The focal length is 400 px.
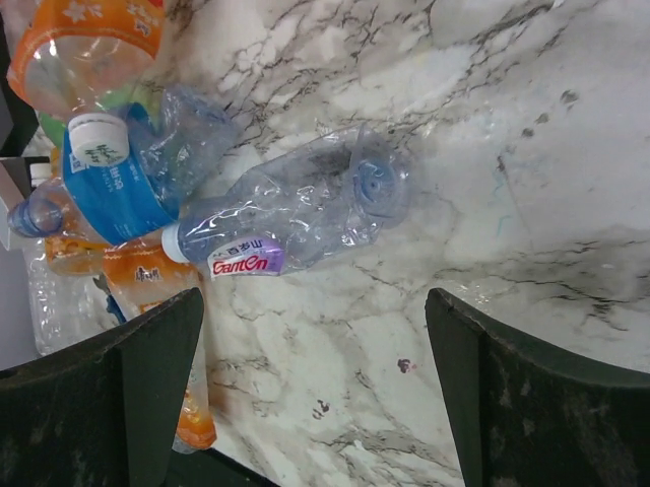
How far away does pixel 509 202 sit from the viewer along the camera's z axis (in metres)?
0.175

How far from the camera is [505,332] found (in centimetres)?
9.8

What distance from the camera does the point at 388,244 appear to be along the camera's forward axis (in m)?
0.217

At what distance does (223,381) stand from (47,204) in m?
0.198

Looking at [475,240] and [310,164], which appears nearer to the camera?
[475,240]

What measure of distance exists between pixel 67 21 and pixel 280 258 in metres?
0.174

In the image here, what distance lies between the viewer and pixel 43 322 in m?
0.621

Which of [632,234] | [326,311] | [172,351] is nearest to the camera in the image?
[172,351]

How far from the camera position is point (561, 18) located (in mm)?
150

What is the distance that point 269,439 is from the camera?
322 millimetres

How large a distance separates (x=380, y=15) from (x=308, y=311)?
176mm

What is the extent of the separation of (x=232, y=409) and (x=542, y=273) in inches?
11.07

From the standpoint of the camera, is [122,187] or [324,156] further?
[122,187]

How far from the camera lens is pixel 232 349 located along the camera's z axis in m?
0.327

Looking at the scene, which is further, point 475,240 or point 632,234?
point 475,240

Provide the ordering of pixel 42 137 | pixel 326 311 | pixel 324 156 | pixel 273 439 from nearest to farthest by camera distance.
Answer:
pixel 324 156
pixel 326 311
pixel 273 439
pixel 42 137

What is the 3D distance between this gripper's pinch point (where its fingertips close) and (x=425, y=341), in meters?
0.095

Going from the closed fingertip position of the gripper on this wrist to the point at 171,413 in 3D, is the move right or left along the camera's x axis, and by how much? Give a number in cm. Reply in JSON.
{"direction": "left", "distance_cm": 4.2}

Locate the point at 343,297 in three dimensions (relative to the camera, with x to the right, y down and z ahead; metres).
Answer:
(0.010, 0.031, 0.244)

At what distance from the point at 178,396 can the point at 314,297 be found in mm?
140

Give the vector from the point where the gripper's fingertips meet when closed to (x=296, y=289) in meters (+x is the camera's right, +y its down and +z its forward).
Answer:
(-0.016, 0.009, 0.118)

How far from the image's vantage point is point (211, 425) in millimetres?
322

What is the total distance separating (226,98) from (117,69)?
0.219 feet

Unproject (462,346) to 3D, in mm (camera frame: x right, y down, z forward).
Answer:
(37, 27, 108)

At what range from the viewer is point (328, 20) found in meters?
0.210

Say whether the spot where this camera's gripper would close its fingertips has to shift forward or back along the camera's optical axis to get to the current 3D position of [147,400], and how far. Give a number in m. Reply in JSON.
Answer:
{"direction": "back", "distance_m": 0.044}

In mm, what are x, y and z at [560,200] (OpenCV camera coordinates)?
(96, -19, 163)
